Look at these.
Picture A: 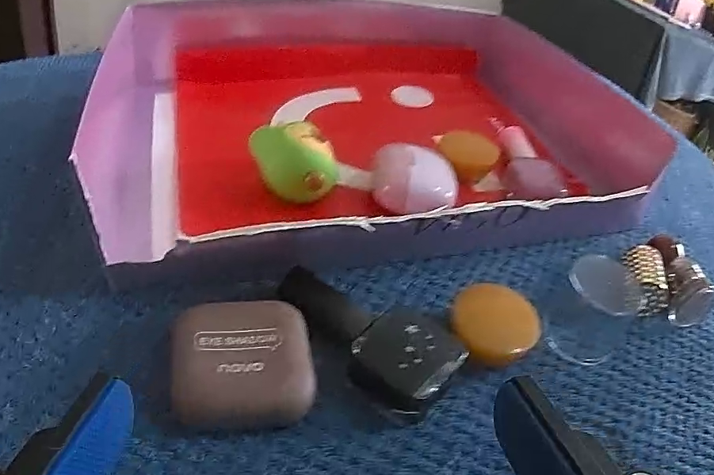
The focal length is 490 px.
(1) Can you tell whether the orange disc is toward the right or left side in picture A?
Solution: right
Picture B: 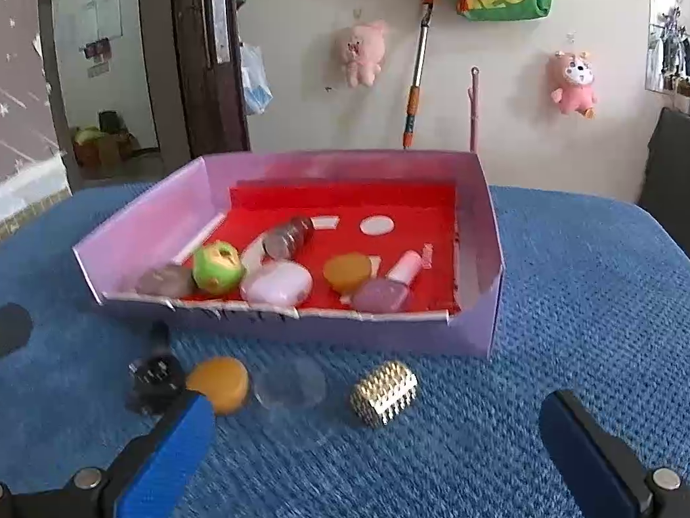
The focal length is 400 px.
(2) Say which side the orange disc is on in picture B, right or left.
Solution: left
